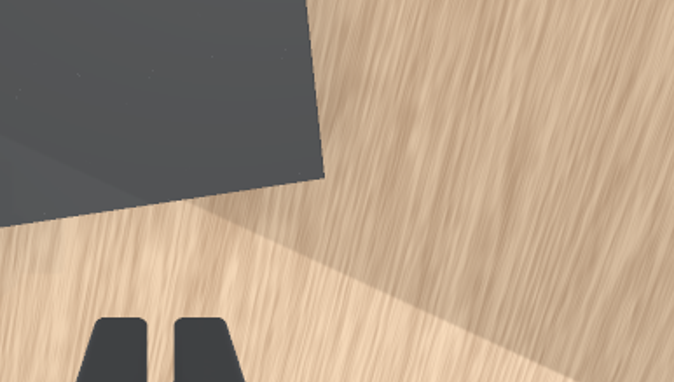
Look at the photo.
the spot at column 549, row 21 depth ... 42.8 centimeters
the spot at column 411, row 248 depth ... 45.5 centimeters
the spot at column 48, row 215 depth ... 39.3 centimeters
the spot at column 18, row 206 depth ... 38.9 centimeters
